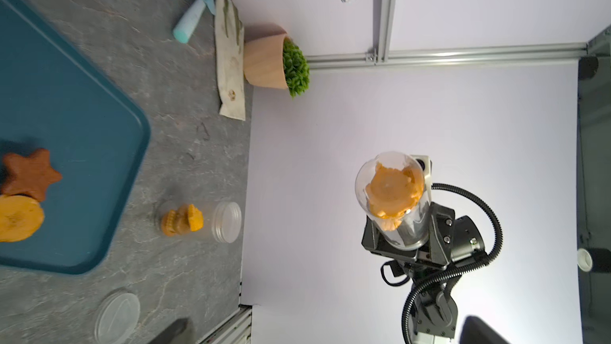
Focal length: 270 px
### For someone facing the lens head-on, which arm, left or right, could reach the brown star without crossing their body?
right

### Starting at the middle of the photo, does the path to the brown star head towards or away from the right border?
away from

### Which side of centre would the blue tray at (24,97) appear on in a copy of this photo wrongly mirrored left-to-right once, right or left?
right

